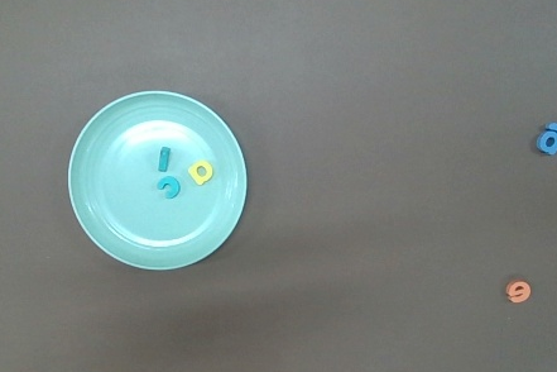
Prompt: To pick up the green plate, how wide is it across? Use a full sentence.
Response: The width of the green plate is 7.8 in.

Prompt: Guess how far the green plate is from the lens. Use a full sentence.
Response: Relative to the camera, the green plate sits at a depth of 21.9 in.

